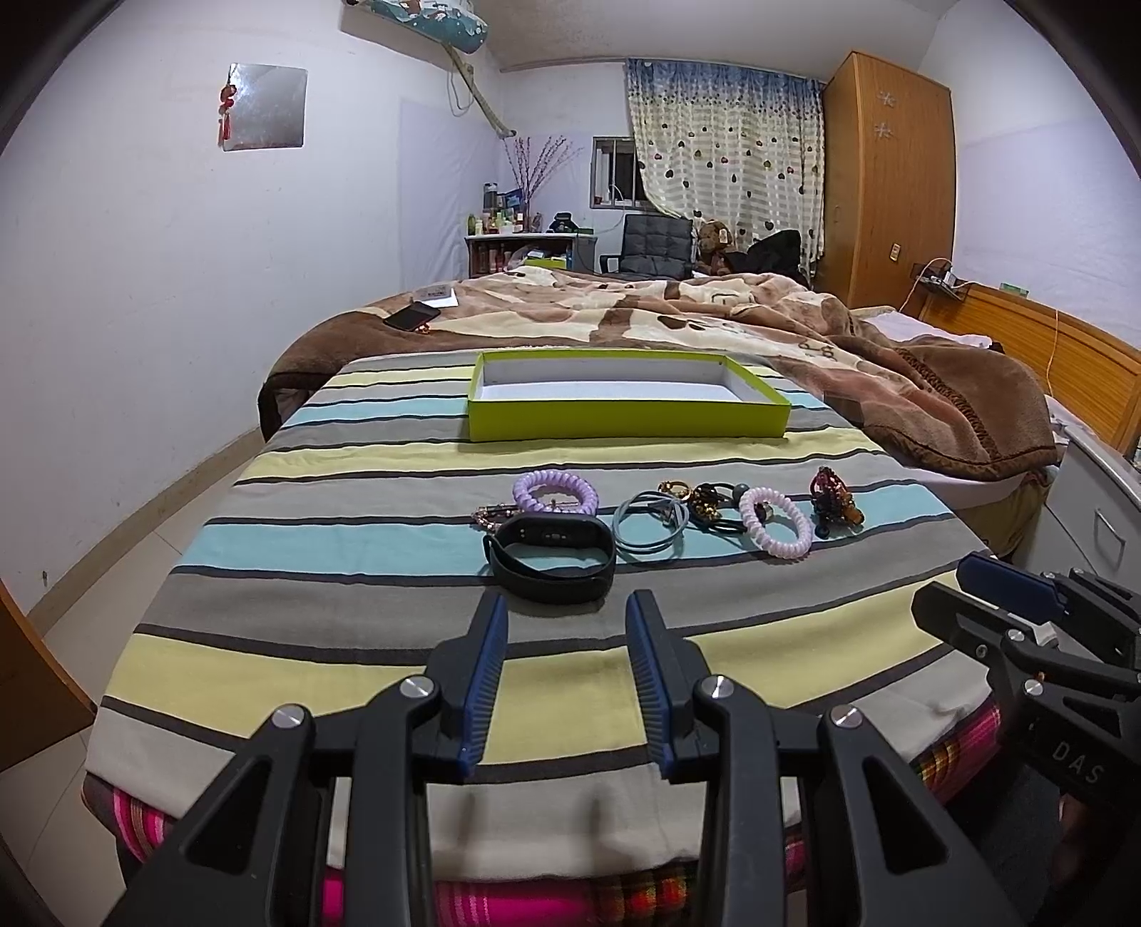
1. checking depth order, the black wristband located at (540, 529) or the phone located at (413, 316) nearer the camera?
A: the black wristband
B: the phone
A
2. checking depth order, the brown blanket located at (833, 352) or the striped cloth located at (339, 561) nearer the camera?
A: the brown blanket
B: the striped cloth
B
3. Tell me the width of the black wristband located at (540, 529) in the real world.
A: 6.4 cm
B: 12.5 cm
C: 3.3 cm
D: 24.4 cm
A
